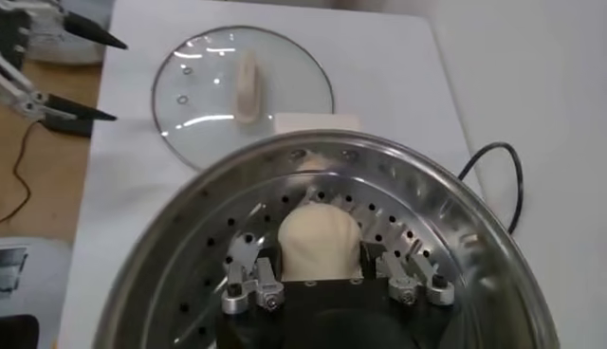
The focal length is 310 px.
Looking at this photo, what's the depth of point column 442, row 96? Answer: Approximately 0.564 meters.
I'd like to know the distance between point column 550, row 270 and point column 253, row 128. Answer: It comes to 0.443 meters.
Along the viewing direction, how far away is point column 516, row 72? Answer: 0.432 meters from the camera.
